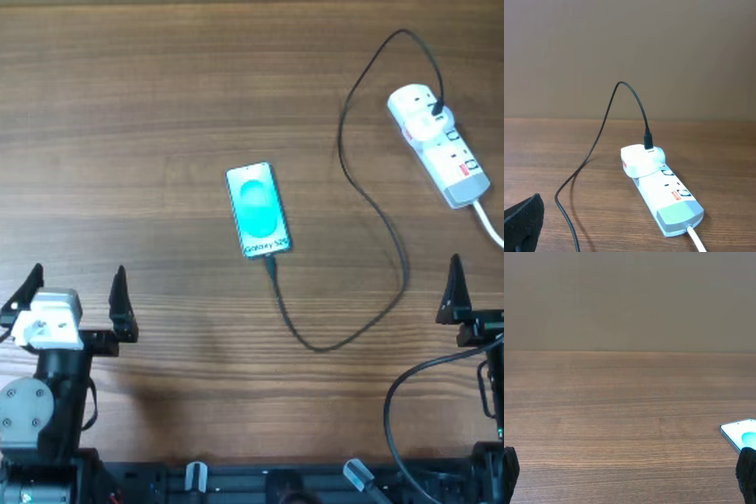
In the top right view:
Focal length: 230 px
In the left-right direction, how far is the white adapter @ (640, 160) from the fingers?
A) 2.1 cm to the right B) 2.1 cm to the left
B) 2.1 cm to the left

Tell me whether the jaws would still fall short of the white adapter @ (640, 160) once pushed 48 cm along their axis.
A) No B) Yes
A) No

